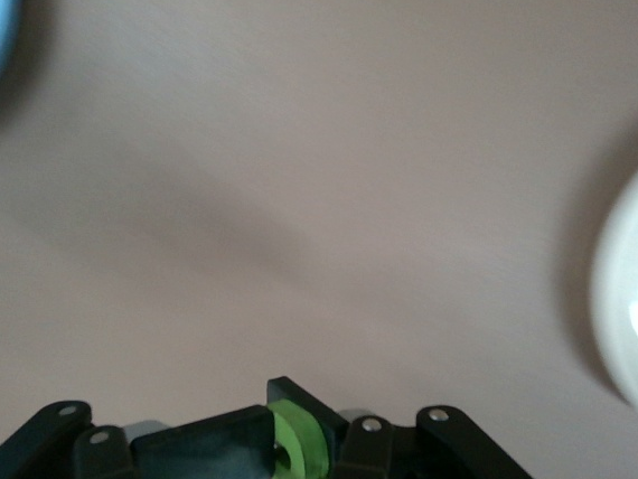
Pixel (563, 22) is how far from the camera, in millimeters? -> 238 mm
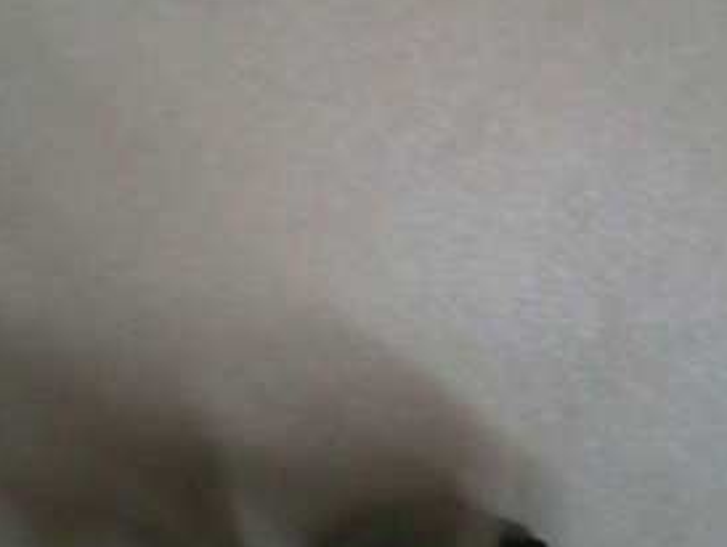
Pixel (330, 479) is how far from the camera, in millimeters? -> 144 mm
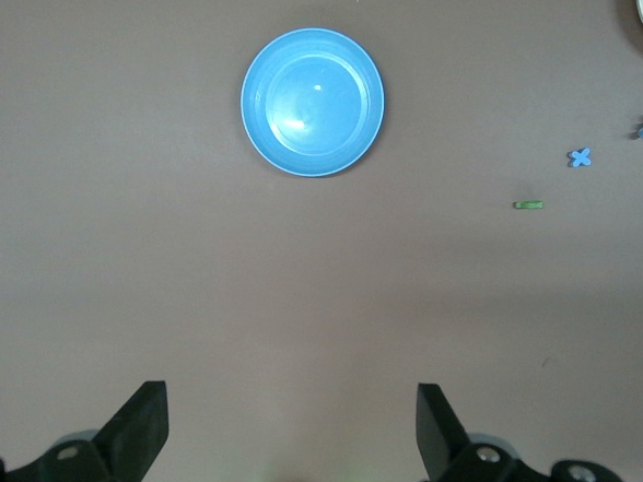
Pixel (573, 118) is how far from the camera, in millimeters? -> 598 mm
